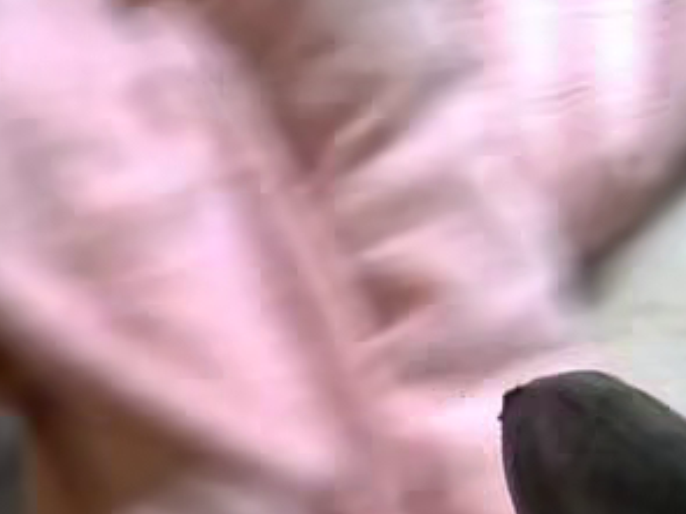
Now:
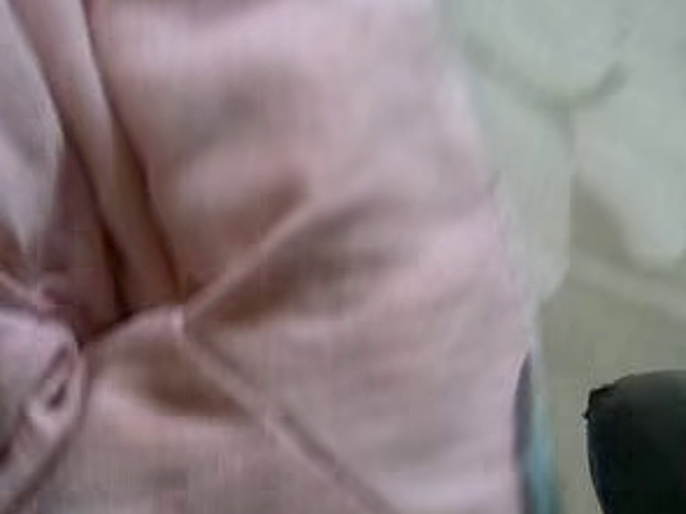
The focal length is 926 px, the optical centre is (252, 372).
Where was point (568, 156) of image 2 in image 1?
out of view
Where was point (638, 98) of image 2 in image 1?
out of view
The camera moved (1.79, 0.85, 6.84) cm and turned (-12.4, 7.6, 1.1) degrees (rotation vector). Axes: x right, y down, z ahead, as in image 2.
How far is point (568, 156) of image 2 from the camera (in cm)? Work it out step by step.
In image 1: out of view, so can't triangulate
Depth ≈ 14.7 cm
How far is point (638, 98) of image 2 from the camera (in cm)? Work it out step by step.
In image 1: out of view, so can't triangulate
Depth ≈ 15.2 cm
